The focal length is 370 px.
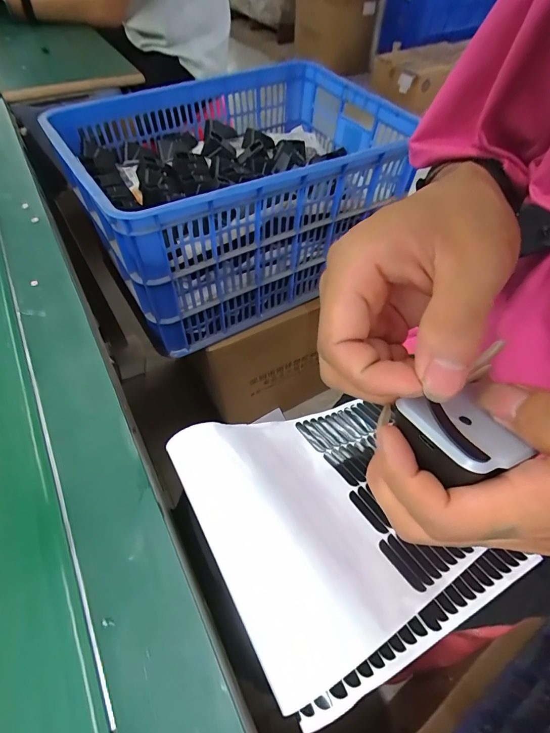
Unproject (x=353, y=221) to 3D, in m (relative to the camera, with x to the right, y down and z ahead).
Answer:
(0.152, -0.283, 0.718)

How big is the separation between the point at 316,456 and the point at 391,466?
0.532 feet

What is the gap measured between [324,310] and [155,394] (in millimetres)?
938

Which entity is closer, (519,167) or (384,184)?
(519,167)

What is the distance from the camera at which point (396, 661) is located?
202 mm

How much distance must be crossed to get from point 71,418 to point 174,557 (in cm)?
14.2

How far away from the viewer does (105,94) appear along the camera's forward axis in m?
0.730

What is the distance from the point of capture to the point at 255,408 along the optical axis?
0.967 metres

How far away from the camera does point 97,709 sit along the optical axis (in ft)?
0.589

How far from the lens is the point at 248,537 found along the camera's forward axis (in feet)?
0.739

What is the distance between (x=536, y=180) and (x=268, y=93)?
760 mm

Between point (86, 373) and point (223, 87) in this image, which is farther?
point (223, 87)

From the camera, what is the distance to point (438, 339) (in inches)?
5.57

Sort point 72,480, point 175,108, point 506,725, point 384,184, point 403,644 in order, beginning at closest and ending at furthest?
point 403,644 < point 72,480 < point 506,725 < point 384,184 < point 175,108

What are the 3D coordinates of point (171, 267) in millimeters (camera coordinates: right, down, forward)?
(-161, -154, 574)

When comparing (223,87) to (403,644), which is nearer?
(403,644)

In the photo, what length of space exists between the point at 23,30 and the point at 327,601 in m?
1.588

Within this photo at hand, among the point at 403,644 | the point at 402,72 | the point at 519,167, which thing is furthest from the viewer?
the point at 402,72

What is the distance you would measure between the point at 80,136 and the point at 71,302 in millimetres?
563

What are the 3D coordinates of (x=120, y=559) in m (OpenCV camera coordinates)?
(-0.090, 0.112, 0.214)

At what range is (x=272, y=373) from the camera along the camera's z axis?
903 millimetres

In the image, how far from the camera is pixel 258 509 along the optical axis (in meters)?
0.236

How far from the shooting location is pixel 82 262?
0.984 metres
